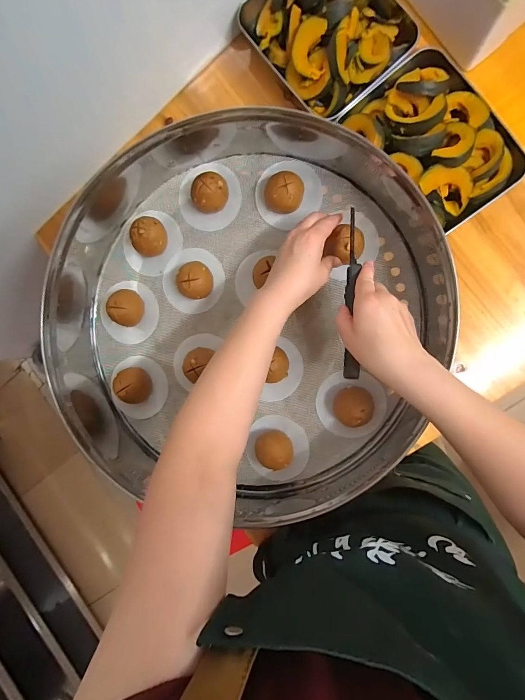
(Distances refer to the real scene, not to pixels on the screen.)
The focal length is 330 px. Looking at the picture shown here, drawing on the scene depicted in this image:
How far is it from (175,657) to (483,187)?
2.106 ft

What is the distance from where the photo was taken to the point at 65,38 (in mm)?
687

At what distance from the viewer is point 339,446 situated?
496 millimetres

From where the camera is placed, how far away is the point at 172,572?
238 millimetres

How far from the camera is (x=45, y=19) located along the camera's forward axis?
66.2 cm

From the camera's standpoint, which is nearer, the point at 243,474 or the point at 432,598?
the point at 432,598

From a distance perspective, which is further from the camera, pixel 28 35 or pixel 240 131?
pixel 28 35

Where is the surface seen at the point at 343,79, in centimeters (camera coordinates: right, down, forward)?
(12.8, -42.5, 52.3)

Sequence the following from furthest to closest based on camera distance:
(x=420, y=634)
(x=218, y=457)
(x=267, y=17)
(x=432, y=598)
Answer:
1. (x=267, y=17)
2. (x=218, y=457)
3. (x=432, y=598)
4. (x=420, y=634)

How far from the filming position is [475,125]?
0.478m

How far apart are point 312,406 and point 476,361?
0.980 feet

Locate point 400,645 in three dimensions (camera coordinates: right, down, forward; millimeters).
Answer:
(79, 170, 191)

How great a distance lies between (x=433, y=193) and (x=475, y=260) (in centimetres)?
13.6

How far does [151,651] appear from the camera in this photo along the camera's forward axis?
0.204 m

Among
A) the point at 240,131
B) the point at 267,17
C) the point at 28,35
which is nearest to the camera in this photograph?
the point at 240,131

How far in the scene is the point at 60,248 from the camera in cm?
42.9

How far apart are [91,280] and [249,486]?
41.0 cm

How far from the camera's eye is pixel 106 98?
794mm

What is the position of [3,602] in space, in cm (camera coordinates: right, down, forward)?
(-107.7, 105.2, 138.4)

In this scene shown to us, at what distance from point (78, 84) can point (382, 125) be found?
2.293ft

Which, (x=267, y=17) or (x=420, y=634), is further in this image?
(x=267, y=17)

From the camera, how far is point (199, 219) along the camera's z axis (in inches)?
19.69

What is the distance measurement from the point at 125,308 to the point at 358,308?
338 millimetres
